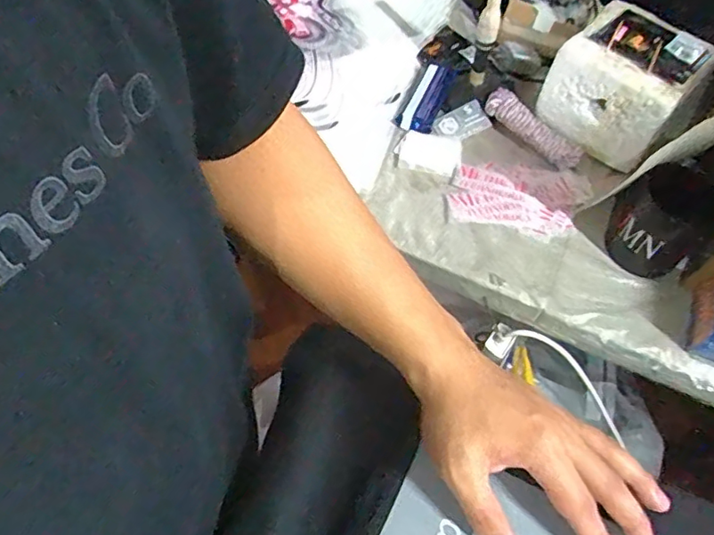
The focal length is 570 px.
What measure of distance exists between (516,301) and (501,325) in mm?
51

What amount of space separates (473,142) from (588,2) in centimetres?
27.8

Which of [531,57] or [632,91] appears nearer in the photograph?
[632,91]

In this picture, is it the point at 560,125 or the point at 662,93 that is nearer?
the point at 662,93

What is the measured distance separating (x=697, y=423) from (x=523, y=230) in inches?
13.80

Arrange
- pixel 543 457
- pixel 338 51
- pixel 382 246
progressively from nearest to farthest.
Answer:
pixel 543 457 < pixel 382 246 < pixel 338 51

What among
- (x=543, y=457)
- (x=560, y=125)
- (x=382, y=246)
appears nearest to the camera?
(x=543, y=457)

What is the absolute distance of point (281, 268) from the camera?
365 millimetres

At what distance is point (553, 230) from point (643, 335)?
14.8 cm

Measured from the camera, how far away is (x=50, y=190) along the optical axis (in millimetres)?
159

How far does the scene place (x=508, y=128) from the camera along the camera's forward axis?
2.352ft

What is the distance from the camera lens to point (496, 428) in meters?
0.34

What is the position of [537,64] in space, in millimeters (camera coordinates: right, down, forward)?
(242, -273, 763)

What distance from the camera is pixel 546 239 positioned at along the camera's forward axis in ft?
2.11

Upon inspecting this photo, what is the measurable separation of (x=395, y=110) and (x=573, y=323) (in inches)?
13.92

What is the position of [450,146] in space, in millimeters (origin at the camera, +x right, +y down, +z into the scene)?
(118, -152, 712)

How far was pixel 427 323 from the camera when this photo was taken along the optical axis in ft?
1.18

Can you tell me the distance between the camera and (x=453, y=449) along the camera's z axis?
1.107 ft

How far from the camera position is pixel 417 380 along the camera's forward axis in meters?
0.36

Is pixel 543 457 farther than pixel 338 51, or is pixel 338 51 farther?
pixel 338 51

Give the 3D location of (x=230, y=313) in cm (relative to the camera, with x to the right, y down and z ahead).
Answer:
(-6.8, 2.5, 30.7)

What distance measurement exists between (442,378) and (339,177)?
14.2 centimetres

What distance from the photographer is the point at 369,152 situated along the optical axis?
0.72 m
